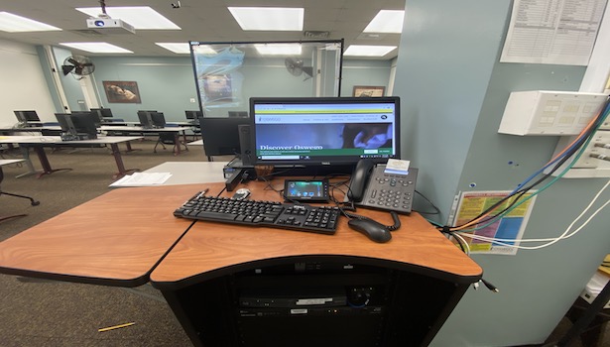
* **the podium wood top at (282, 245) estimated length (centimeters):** 69.4
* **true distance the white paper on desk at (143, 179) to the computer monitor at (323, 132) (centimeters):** 77.6
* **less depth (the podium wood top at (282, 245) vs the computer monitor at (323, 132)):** podium wood top
